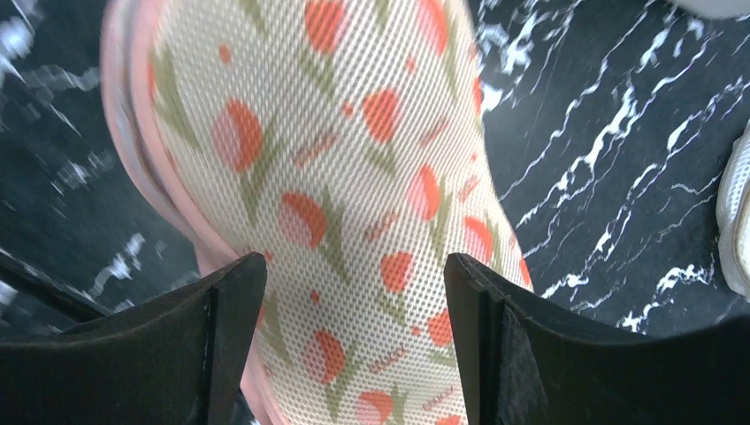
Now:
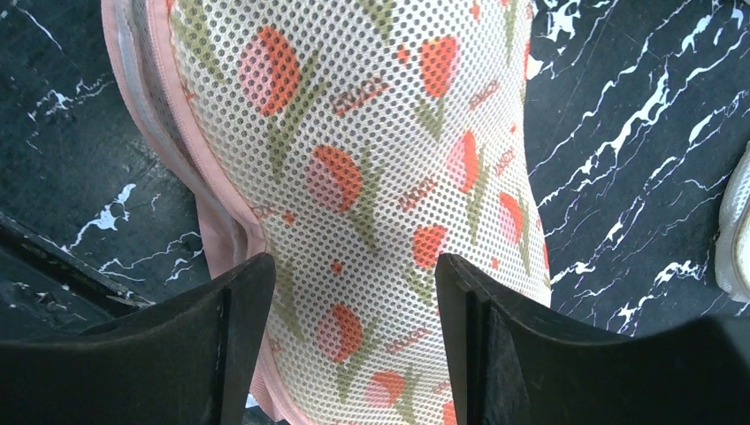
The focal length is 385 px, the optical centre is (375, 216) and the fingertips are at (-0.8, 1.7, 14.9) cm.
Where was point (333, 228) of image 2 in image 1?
[307, 262]
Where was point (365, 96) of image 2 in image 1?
[319, 148]
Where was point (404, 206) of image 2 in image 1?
[369, 238]
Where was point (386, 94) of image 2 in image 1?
[336, 144]
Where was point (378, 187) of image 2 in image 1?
[341, 224]
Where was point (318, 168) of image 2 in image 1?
[287, 212]
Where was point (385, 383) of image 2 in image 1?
[373, 402]
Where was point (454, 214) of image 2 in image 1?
[418, 241]
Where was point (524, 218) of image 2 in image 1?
[493, 238]
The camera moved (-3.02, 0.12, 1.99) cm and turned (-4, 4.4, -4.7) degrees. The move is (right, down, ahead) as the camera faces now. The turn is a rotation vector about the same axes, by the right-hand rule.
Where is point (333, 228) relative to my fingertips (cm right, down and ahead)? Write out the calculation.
Same point in image 1: (307, 262)
Lens distortion: small
Without the rotation = (307, 262) rotated by (4, -4.4, 4.7) degrees = (274, 228)
Parallax in x = 274 - 333 = -59 px
Pixels from centre = 274 - 375 = -101 px
Depth = (focal length * move right - pixels from centre * move ahead) / parallax = (385 * (-3.02) - (-101) * 1.99) / (-59) = (-1162.7 - (-200.99)) / (-59) = -961.71 / (-59) = 16.3 cm
Right of the camera = (x - centre x) * depth / focal length = (333 - 375) * 16.3 / 385 = -1.8 cm
Down from the camera = (y - centre y) * depth / focal length = (228 - 216) * 16.3 / 385 = 0.5 cm
Offset = (right, down, depth) - fingertips = (-1.8, 0.5, 16.3) - (-0.8, 1.7, 14.9) = (-1.0, -1.2, 1.4) cm
Between the fingers? no
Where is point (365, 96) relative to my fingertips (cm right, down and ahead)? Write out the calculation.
Same point in image 1: (319, 148)
Lens distortion: small
Without the rotation = (319, 148) rotated by (4, -4.4, 4.7) degrees = (294, 113)
Parallax in x = 294 - 365 = -71 px
Pixels from centre = 294 - 375 = -81 px
Depth = (focal length * move right - pixels from centre * move ahead) / parallax = (385 * (-3.02) - (-81) * 1.99) / (-71) = (-1162.7 - (-161.19)) / (-71) = -1001.51 / (-71) = 14.1 cm
Right of the camera = (x - centre x) * depth / focal length = (365 - 375) * 14.1 / 385 = -0.4 cm
Down from the camera = (y - centre y) * depth / focal length = (96 - 216) * 14.1 / 385 = -4.4 cm
Offset = (right, down, depth) - fingertips = (-0.4, -4.4, 14.1) - (-0.8, 1.7, 14.9) = (0.4, -6.1, -0.8) cm
Between the fingers? no
